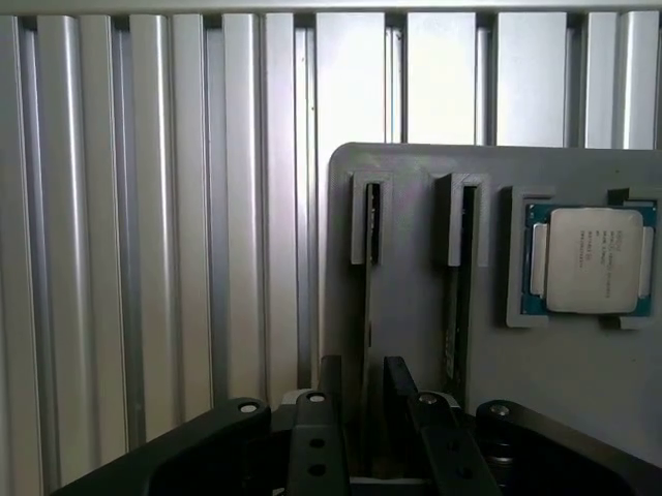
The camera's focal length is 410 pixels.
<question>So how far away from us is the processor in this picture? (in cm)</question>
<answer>16.0 centimeters</answer>
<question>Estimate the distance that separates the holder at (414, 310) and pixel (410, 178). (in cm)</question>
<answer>5.7 centimeters</answer>
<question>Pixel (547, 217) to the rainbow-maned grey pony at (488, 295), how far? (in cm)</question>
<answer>can't see any rainbow-maned grey pony</answer>
